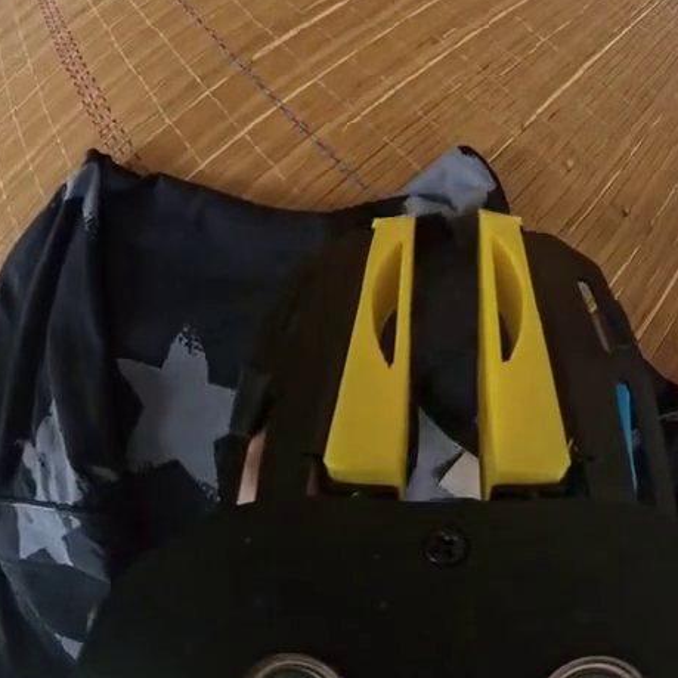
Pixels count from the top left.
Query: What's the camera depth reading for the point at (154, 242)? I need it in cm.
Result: Approximately 21.7 centimeters
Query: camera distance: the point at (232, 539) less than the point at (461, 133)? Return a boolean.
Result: True
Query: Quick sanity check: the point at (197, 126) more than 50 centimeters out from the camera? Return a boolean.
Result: False
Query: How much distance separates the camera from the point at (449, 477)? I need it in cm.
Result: Approximately 19.1 centimeters
